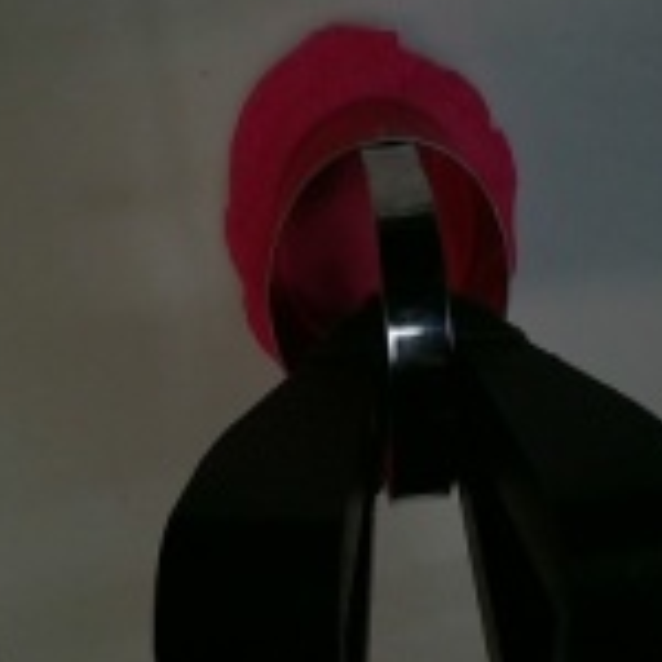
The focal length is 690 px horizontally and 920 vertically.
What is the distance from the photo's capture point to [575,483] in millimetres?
77

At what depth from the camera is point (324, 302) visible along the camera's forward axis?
7.52 inches

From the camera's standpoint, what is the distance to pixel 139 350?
206 millimetres

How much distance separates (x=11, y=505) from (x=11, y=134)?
8.6cm

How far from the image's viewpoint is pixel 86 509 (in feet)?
0.73

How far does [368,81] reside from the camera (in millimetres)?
182

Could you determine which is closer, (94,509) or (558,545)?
(558,545)

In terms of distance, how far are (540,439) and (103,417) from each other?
0.16 metres

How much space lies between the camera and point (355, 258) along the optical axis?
18.9cm

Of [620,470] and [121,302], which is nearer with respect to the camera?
[620,470]

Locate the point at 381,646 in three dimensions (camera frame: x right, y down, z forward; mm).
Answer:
(18, 81, 246)

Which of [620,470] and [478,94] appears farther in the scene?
[478,94]

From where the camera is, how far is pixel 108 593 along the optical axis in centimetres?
23.1

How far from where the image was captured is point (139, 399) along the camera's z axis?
211 mm

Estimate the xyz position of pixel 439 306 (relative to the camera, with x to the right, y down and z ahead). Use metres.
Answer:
(0.018, -0.003, 0.113)

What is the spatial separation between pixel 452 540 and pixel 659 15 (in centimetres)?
14.0

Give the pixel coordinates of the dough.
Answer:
(333, 161)
